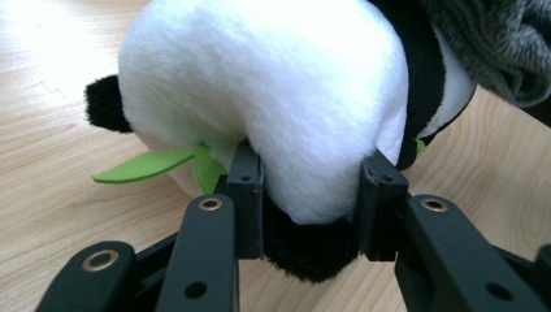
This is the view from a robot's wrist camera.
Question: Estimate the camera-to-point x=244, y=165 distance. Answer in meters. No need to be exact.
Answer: around 0.08 meters

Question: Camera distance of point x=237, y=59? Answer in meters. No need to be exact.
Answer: around 0.09 meters

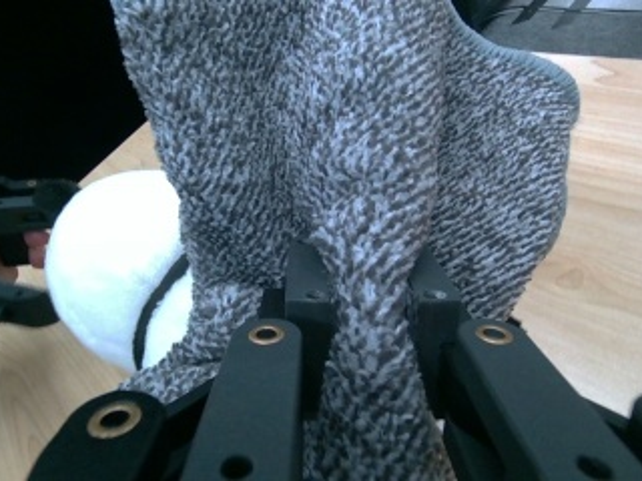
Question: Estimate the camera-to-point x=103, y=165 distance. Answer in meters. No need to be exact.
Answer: around 0.52 meters

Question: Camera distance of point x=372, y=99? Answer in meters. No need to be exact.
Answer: around 0.08 meters

